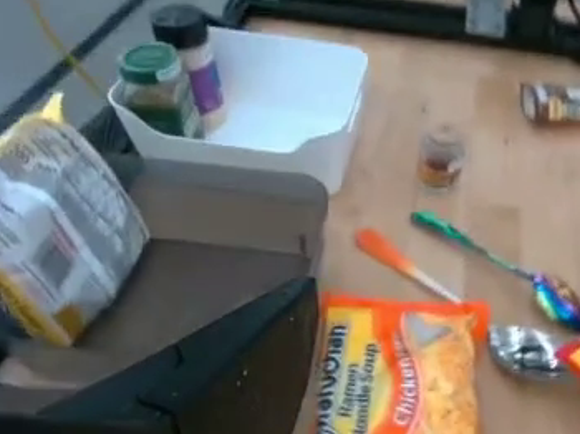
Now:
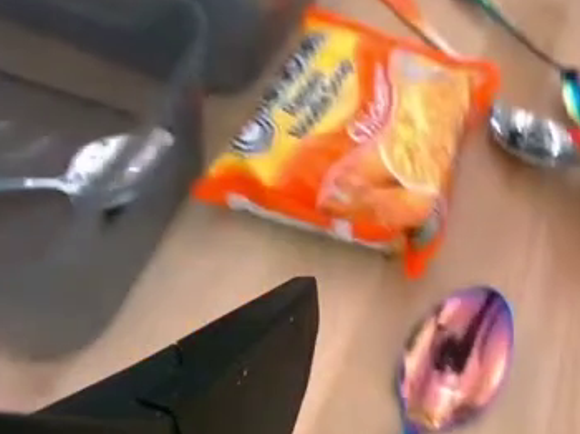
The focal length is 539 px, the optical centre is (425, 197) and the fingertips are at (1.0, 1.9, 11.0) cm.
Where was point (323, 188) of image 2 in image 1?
out of view
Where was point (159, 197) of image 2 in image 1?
out of view
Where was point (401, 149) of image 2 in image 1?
[438, 419]
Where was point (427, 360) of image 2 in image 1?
out of view
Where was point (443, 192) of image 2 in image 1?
out of view
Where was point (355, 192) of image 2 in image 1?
out of view
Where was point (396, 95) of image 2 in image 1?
[418, 364]
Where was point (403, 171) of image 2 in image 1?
out of view
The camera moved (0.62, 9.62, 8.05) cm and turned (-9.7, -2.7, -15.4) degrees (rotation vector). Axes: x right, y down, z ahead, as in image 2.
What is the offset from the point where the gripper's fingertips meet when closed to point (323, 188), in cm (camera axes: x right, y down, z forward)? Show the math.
In image 1: out of view, so can't triangulate
Depth ≈ 22.6 cm
Right of the camera = (x - centre x) * depth / focal length = (323 - 425) * 22.6 / 539 = -4.3 cm
Down from the camera = (y - centre y) * depth / focal length = (188 - 197) * 22.6 / 539 = -0.4 cm
Offset = (right, down, depth) - fingertips = (-4.3, -0.4, 22.6) - (1.0, 1.9, 11.0) = (-5.3, -2.3, 11.6) cm
If I closed now, would that point be between the fingertips? no
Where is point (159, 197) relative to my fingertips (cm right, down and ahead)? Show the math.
In image 1: out of view, so can't triangulate
Depth ≈ 22.2 cm
Right of the camera = (x - centre x) * depth / focal length = (159 - 425) * 22.2 / 539 = -11.0 cm
Down from the camera = (y - centre y) * depth / focal length = (197 - 197) * 22.2 / 539 = 0.0 cm
Offset = (right, down, depth) - fingertips = (-11.0, 0.0, 22.2) - (1.0, 1.9, 11.0) = (-12.0, -1.9, 11.2) cm
If I closed now, would that point be between the fingertips? no
